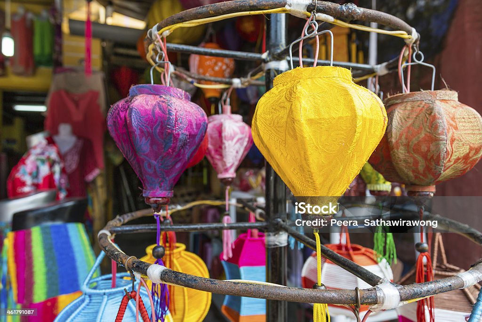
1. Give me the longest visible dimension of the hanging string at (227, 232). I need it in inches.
6.3
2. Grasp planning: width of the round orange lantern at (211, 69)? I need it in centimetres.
15.7
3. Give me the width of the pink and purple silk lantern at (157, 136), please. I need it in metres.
0.136
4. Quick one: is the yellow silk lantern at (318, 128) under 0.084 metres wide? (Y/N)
N
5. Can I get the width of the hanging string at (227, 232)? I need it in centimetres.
2.1
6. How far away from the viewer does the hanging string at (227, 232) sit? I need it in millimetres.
837
